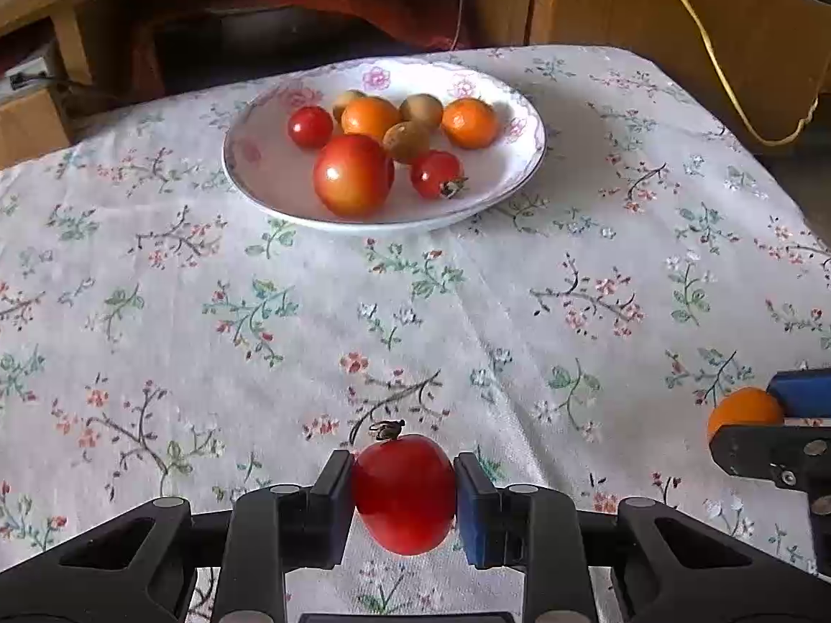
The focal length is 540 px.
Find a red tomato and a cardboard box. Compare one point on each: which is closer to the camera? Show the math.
Red tomato: at (406, 493), depth ≈ 13.8 cm
Cardboard box: at (683, 15), depth ≈ 40.6 cm
Compare the depths: 13.8 < 40.6
Answer: red tomato
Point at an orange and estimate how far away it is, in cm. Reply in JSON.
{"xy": [744, 414], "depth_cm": 16.5}
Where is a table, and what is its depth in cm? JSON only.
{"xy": [122, 302], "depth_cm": 25.3}
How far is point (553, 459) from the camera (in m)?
0.21
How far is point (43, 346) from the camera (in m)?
0.23
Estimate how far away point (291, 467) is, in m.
0.21
